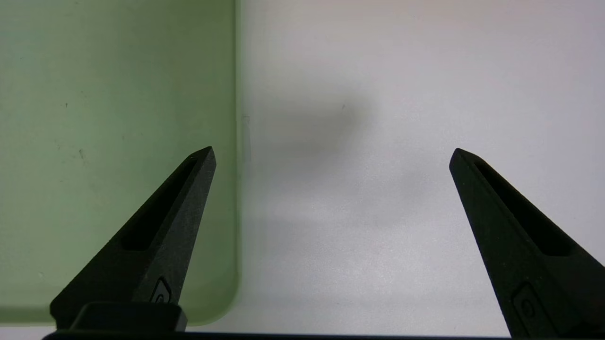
the point at (274, 136) camera distance ... 20.7 cm
Euclidean the point at (48, 259)–the point at (226, 77) ... 17.6 cm
the point at (226, 77) depth ... 20.1 cm
the point at (61, 183) distance from the point at (185, 209) ... 17.2 cm
measured distance the point at (525, 102) to the point at (274, 136) ... 17.5 cm
